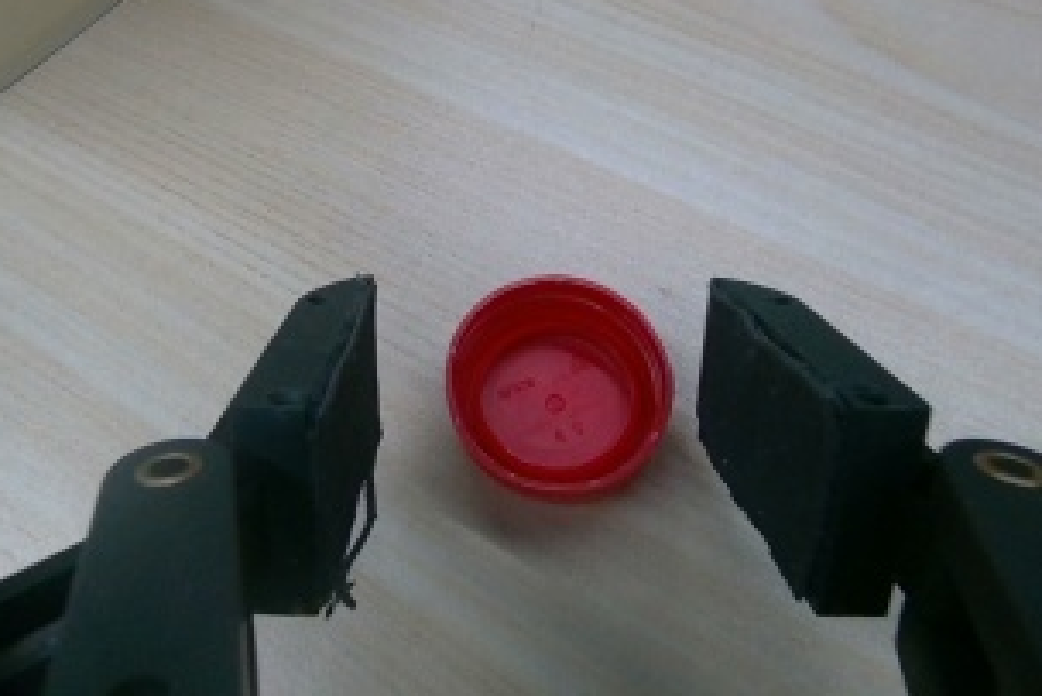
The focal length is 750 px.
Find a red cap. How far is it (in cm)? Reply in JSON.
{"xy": [560, 375], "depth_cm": 11.7}
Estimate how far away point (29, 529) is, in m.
0.115
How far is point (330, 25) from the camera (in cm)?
16.4
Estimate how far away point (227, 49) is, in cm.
16.3
